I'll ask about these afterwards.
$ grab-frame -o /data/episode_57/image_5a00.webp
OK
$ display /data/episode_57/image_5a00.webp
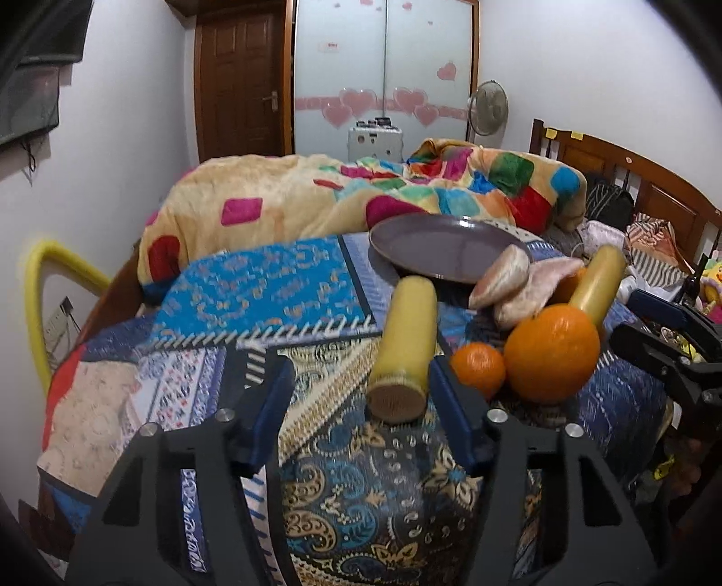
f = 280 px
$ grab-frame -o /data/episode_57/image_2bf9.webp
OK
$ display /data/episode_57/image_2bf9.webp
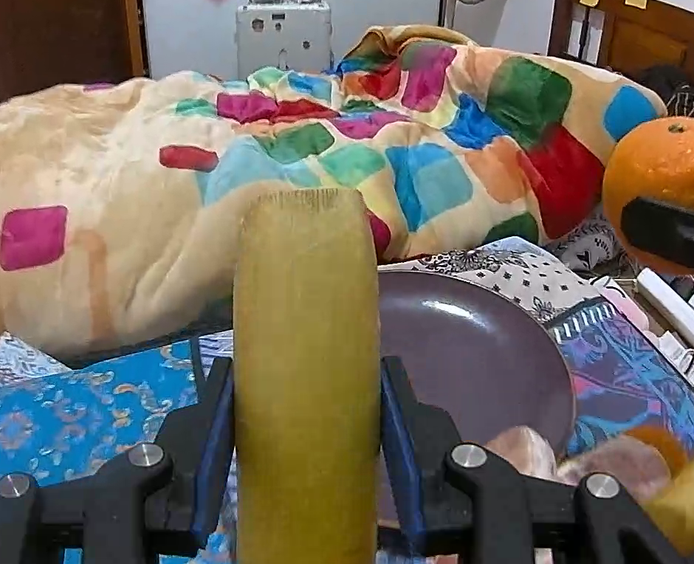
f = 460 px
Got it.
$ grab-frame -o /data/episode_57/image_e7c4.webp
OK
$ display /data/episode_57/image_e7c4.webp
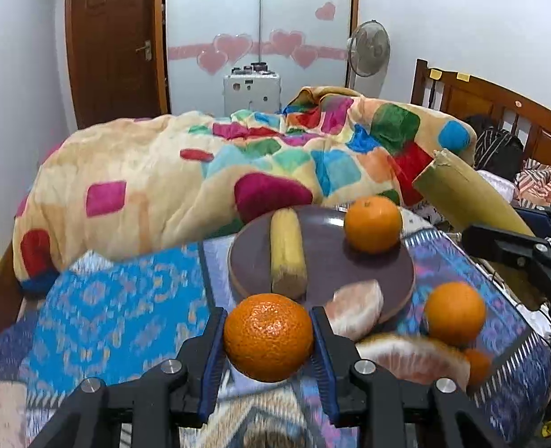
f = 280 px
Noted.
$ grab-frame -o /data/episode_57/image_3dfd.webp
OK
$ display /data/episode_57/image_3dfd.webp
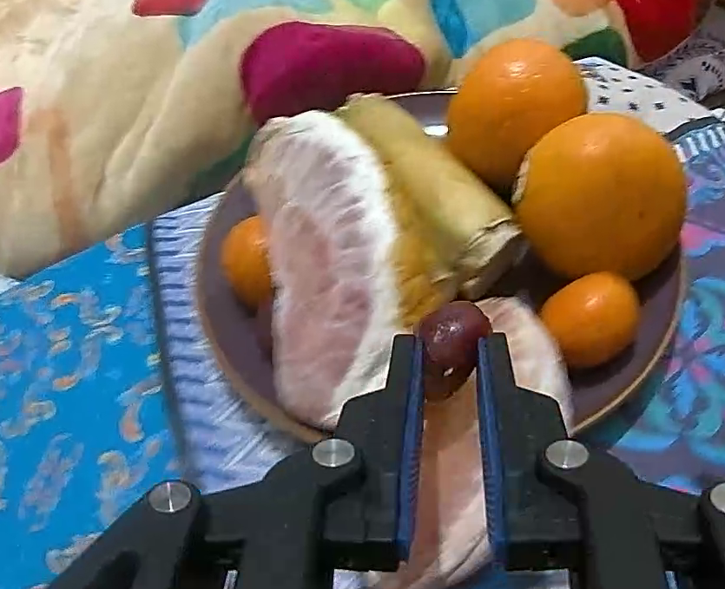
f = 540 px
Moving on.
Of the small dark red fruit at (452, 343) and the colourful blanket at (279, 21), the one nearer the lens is the small dark red fruit.
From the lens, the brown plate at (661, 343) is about 157 mm away.
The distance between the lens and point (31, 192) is 378 mm.
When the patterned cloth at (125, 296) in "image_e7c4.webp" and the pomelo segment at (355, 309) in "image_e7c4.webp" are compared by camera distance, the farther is the patterned cloth.
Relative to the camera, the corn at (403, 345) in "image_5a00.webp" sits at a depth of 160 mm.
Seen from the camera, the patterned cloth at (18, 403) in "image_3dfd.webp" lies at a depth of 199 mm.
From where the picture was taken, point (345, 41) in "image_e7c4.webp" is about 1859 mm away.
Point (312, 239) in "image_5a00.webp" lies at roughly 354 mm from the camera.
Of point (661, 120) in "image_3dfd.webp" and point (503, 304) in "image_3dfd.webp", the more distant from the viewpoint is point (661, 120) in "image_3dfd.webp".
